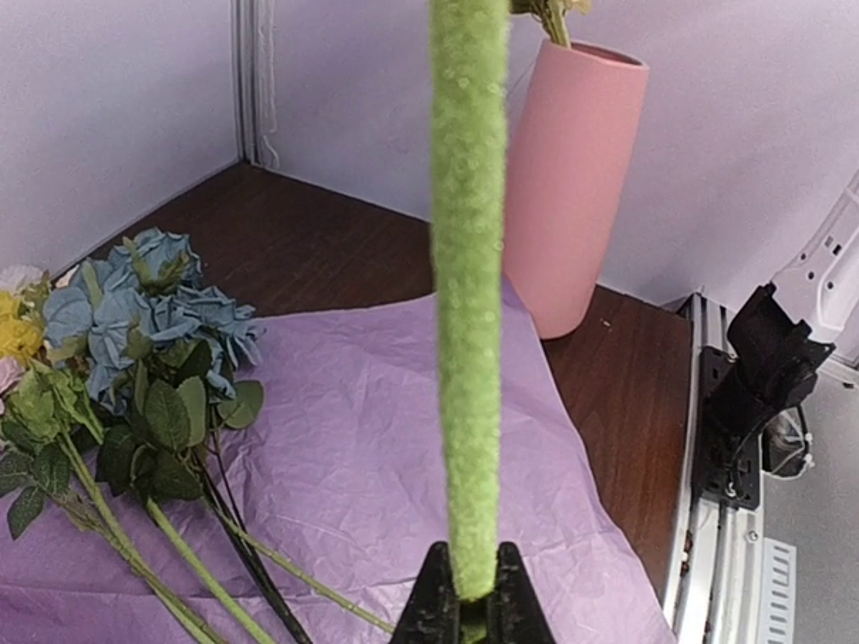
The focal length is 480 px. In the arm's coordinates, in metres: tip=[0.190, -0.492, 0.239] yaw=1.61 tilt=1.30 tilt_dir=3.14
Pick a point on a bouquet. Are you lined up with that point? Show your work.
Bouquet: at (121, 353)
Going straight down, the gripper lands at: (472, 564)
Offset right in the image ≈ -0.227 m
Offset up in the image ≈ 0.154 m
Image right, in the arm's axes = (cos(yaw), sin(yaw)) = (cos(1.61), sin(1.61)) = (-0.039, 0.999)
Image up, in the arm's axes = (-sin(yaw), cos(yaw)) = (-0.999, -0.039)
Move = offset right * image right + offset up * image up = -0.227 * (-0.039, 0.999) + 0.154 * (-0.999, -0.039) = (-0.145, -0.233) m
New position = tip + move = (0.190, -0.492) + (-0.145, -0.233) = (0.045, -0.725) m
Distance to move = sqrt((-0.145)^2 + (-0.233)^2) = 0.274 m
Lined up (within 0.02 m)? 0.274 >= 0.02, so no
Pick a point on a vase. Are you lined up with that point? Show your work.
Vase: at (571, 149)
Going straight down, the gripper lands at: (472, 564)
Offset right in the image ≈ 0.080 m
Offset up in the image ≈ 0.315 m
Image right, in the arm's axes = (cos(yaw), sin(yaw)) = (cos(1.61), sin(1.61)) = (-0.039, 0.999)
Image up, in the arm's axes = (-sin(yaw), cos(yaw)) = (-0.999, -0.039)
Move = offset right * image right + offset up * image up = 0.080 * (-0.039, 0.999) + 0.315 * (-0.999, -0.039) = (-0.318, 0.068) m
New position = tip + move = (0.190, -0.492) + (-0.318, 0.068) = (-0.128, -0.424) m
Distance to move = sqrt((-0.318)^2 + 0.068^2) = 0.325 m
Lined up (within 0.02 m)? 0.325 >= 0.02, so no
